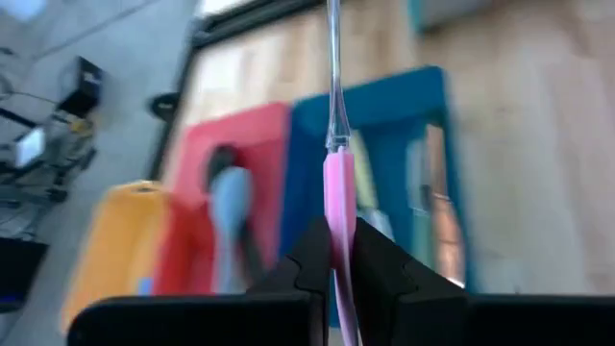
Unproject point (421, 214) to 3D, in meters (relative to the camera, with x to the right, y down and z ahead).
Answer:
(0.120, 0.042, 0.335)

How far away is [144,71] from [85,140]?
2.565 feet

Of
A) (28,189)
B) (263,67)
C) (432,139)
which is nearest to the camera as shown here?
(432,139)

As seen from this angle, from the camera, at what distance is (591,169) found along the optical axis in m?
0.288

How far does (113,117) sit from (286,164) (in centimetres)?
276.9

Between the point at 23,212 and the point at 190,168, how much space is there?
302.3 centimetres

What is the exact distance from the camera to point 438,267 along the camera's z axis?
30.8 centimetres

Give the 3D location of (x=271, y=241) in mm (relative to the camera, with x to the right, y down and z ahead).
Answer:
(-51, 86, 410)

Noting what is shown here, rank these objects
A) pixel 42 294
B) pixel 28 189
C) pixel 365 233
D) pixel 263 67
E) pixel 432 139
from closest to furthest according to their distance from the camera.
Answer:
pixel 365 233 < pixel 432 139 < pixel 263 67 < pixel 42 294 < pixel 28 189

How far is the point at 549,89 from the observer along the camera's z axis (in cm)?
33.2

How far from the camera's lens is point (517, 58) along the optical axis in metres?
0.361

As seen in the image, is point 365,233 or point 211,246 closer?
point 365,233

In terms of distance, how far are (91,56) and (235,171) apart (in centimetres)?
377.9

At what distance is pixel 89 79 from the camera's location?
8.977 feet

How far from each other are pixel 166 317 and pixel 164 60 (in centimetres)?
294.2

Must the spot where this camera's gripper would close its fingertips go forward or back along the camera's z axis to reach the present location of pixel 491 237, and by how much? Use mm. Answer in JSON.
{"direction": "forward", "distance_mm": 193}

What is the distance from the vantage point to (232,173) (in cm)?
40.5

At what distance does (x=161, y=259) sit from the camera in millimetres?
399

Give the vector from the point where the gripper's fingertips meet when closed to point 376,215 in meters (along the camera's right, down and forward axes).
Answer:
(0.064, 0.025, 0.239)

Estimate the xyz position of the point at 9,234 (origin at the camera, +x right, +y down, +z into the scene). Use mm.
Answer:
(-2328, 447, 2383)

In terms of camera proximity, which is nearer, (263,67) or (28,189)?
(263,67)

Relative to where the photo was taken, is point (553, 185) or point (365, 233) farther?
point (553, 185)

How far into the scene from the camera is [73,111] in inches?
106.56

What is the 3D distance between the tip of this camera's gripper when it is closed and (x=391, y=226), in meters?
0.255

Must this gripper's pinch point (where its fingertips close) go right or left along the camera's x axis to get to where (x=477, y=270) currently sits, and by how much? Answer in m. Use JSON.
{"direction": "right", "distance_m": 0.150}

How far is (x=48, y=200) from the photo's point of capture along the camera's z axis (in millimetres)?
2516

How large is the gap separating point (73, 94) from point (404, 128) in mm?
3146
